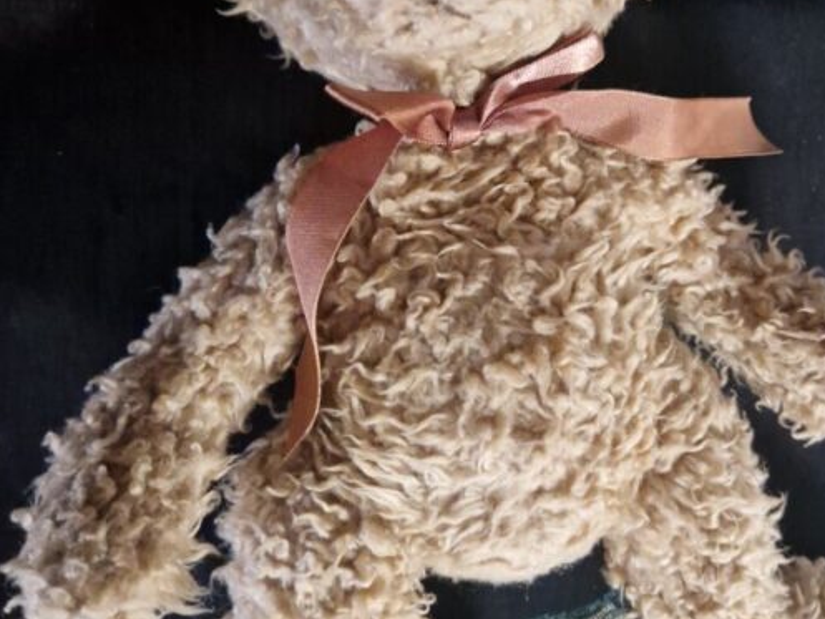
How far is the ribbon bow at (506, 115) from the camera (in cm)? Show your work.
Endpoints: (283, 439), (772, 142)
Real size: about 22.4 cm
Apparent size = sqrt((772 - 283)^2 + (439 - 142)^2) = 572 px
Focal length: about 880 px
Distance from the camera = focal length * real size / apparent size = 880 * 22.4 / 572 = 34.5 cm
